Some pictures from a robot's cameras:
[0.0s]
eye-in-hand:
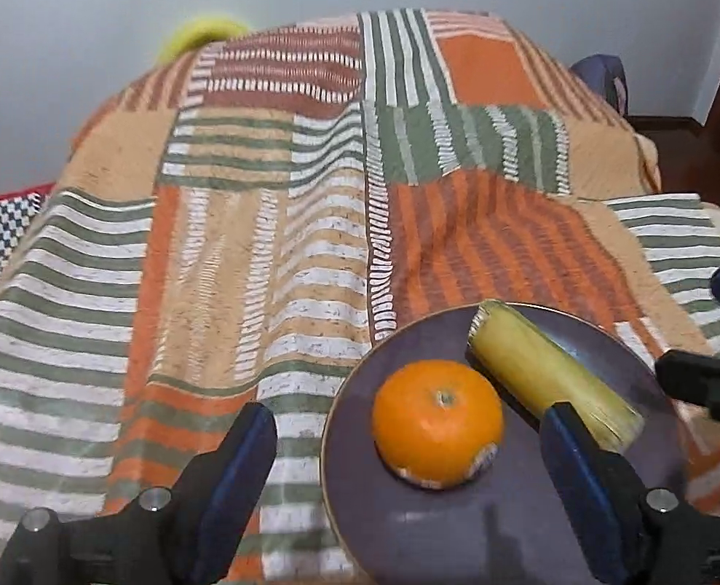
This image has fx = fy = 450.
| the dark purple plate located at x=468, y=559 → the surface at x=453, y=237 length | 23.0 centimetres |
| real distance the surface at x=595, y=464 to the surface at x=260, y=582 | 17.5 centimetres |
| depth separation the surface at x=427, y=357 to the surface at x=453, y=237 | 8.0 centimetres |
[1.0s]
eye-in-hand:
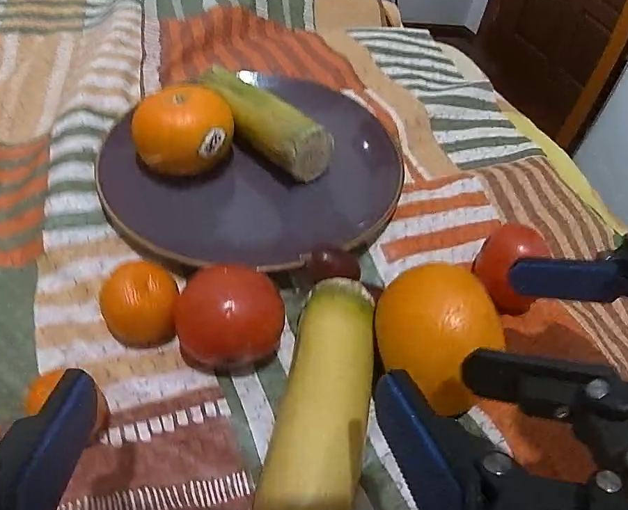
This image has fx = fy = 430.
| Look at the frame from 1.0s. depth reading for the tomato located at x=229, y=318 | 16.6 centimetres |
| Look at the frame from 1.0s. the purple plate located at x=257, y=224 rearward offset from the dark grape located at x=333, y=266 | 4.4 centimetres |
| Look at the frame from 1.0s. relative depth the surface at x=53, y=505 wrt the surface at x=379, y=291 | -15.4 centimetres |
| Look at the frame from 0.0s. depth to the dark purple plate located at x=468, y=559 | 18.0 centimetres |
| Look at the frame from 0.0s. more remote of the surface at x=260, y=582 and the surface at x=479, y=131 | the surface at x=479, y=131 |
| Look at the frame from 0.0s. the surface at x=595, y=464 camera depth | 8.2 centimetres |
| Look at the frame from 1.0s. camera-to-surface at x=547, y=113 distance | 177.4 centimetres |
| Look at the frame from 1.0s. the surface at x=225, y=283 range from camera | 17.2 centimetres |
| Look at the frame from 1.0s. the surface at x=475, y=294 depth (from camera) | 16.9 centimetres |
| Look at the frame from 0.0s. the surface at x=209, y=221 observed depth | 35.7 centimetres |
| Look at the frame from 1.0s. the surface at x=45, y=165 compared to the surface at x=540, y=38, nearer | the surface at x=45, y=165 |
